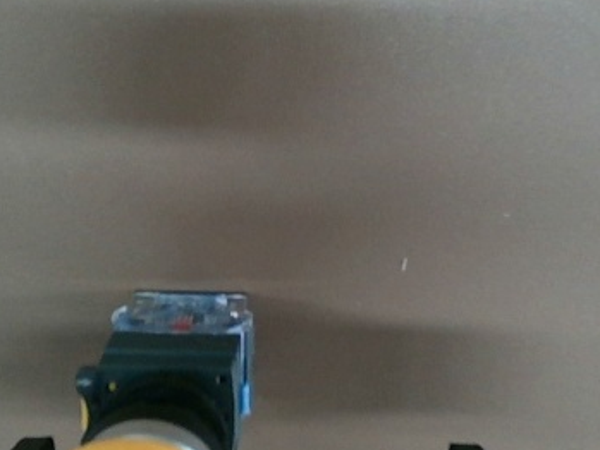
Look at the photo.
Prompt: For this image, is the camera closer to the surface at x=281, y=445 or not, when compared with the surface at x=97, y=155?
A. No
B. Yes
Response: A

Prompt: For this image, is the camera closer to the surface at x=588, y=397 or not, when compared with the surface at x=427, y=134?
A. Yes
B. No
Response: B

Prompt: For this image, determine the depth of the surface at x=66, y=279.
A. 0.187 m
B. 0.092 m
C. 0.131 m
Response: A

Prompt: I want to know how far the surface at x=33, y=85 is from the camera.
A. 0.342 m
B. 0.170 m
Response: B

Prompt: please estimate depth for the surface at x=422, y=155
A. 0.549 m
B. 0.313 m
C. 0.178 m
Response: C

